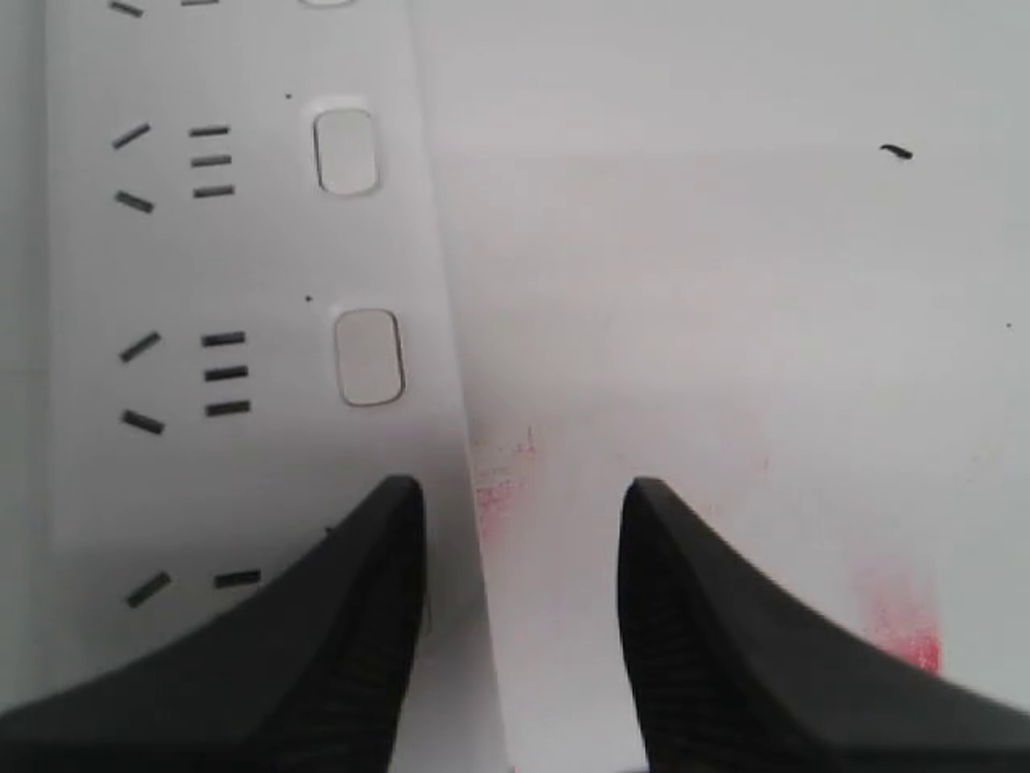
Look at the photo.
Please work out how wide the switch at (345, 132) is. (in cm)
1.2 cm
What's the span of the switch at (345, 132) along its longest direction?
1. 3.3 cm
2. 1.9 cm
2
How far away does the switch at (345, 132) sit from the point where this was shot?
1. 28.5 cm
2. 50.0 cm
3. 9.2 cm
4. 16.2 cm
4
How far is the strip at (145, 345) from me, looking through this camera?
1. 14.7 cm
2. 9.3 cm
1
